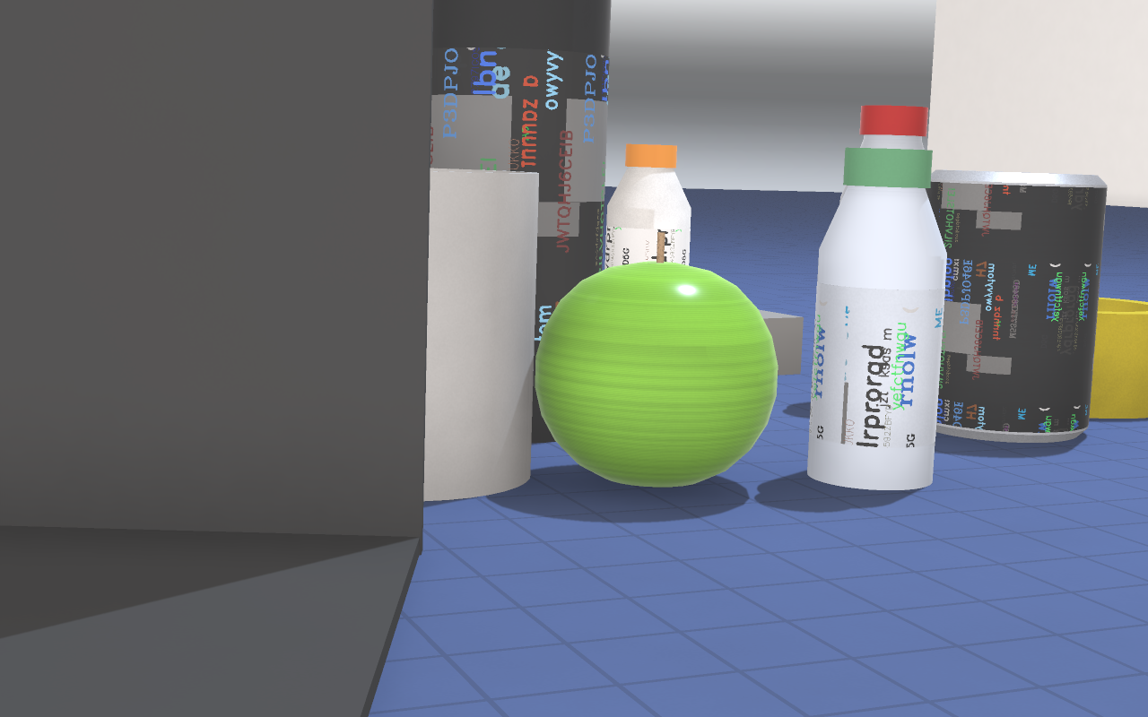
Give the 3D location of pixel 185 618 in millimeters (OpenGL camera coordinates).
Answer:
(-87, -59, -344)

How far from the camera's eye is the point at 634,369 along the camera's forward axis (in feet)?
1.58

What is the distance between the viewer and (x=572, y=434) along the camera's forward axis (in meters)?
0.50

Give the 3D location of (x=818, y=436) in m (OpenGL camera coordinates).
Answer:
(0.086, -0.027, -0.540)

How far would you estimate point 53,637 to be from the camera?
0.33 metres

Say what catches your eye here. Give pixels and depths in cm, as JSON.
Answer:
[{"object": "can", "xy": [1018, 302], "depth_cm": 61.8}]

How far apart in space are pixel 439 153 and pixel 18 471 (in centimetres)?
22.4

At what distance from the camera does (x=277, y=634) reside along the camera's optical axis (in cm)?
33.5

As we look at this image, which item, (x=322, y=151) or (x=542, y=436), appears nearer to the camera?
(x=322, y=151)

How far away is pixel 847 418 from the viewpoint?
0.53 m

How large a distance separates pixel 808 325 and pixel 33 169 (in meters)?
0.71

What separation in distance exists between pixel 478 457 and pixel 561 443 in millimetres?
31

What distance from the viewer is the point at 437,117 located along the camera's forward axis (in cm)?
58.7

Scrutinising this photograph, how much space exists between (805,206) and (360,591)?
11.866 ft

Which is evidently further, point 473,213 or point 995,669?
point 473,213

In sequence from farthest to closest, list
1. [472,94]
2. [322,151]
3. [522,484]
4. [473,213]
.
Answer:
[472,94]
[522,484]
[473,213]
[322,151]

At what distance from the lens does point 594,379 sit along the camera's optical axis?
488 mm

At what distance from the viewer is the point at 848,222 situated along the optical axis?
1.731 feet
